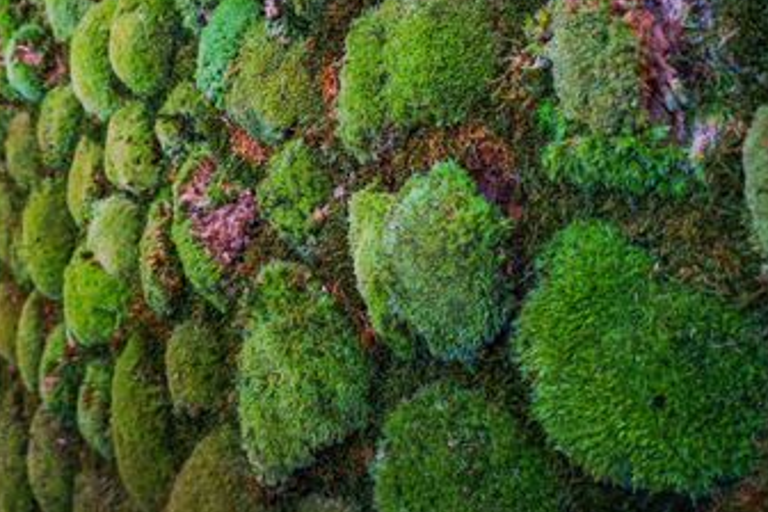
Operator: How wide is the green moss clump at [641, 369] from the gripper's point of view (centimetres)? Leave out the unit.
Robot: 11.0
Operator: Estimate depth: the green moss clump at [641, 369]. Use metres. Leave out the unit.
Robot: 0.420
